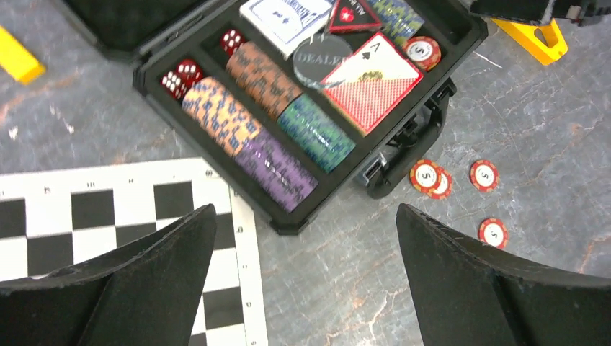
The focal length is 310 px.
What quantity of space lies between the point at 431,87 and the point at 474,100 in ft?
0.388

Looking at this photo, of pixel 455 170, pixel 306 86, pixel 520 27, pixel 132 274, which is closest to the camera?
pixel 132 274

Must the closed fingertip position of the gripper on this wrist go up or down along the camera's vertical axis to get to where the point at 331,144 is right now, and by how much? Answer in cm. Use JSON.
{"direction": "up", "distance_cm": 4.5}

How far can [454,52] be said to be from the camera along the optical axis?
33.8cm

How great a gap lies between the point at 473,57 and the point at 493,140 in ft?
0.377

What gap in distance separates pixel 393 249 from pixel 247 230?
16.3cm

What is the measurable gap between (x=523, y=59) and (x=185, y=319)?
513mm

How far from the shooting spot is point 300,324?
0.318 m

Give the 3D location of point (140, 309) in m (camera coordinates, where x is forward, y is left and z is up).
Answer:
(0.081, 0.045, -0.036)

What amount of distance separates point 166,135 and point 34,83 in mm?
133

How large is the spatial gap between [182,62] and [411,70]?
22.1 cm

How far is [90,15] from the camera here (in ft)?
0.885

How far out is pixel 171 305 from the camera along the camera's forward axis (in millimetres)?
100

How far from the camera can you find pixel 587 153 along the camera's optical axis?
0.426 m

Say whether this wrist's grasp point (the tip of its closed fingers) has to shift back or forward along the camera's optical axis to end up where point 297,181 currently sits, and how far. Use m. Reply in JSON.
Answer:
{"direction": "forward", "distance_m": 0.122}

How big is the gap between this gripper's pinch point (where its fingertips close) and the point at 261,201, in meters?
0.128

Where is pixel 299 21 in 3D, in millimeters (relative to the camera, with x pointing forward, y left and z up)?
(304, 11, 149)

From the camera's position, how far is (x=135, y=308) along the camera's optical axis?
79mm

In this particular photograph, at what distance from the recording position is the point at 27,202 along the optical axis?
0.940ft

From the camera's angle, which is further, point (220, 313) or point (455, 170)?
point (455, 170)

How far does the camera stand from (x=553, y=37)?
432 mm

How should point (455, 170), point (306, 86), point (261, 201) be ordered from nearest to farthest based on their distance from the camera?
point (261, 201), point (306, 86), point (455, 170)

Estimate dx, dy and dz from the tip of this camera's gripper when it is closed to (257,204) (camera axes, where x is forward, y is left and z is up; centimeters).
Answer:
(12.1, 4.4, -0.8)

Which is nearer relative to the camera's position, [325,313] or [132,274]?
[132,274]

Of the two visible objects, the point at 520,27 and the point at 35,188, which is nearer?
the point at 35,188

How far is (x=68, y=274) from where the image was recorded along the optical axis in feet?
0.237

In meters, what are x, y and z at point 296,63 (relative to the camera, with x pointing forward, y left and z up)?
(0.290, 0.013, 0.103)
